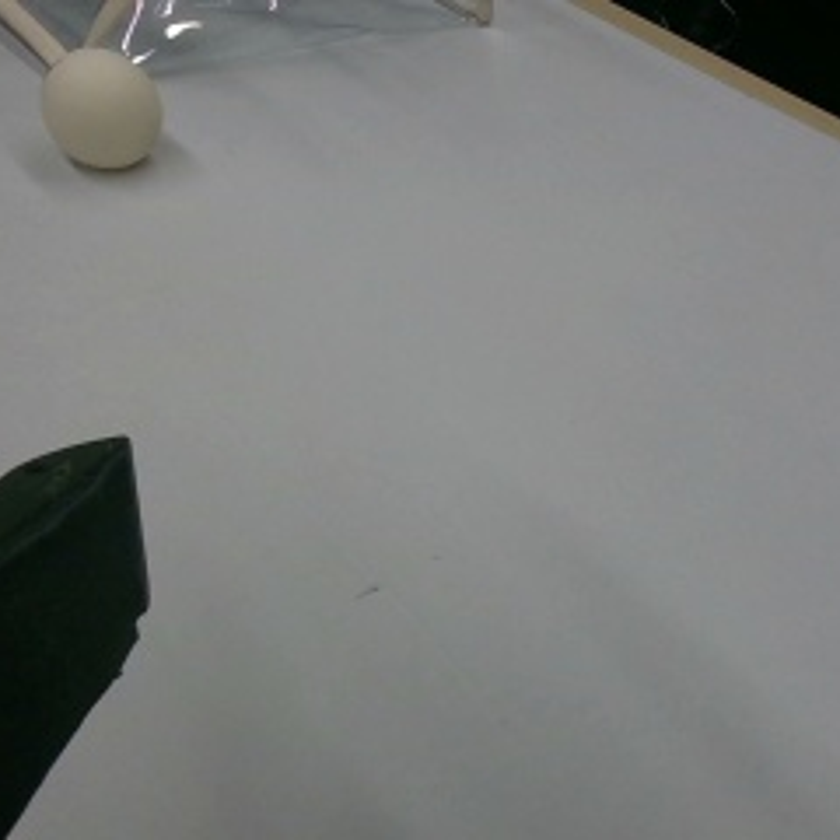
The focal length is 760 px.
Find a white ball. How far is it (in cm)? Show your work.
Position in the image: (99, 96)
Edge pixels: (101, 50), (101, 166)
Size in the image = 166 − 50 = 116 px
Real size ≈ 3.7 cm
Distance = focal length × real size ÷ size in the image = 760 × 3.7 ÷ 116 = 24.2 cm
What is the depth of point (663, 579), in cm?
19.4
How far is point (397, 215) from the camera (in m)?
0.288
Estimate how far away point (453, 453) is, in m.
0.211
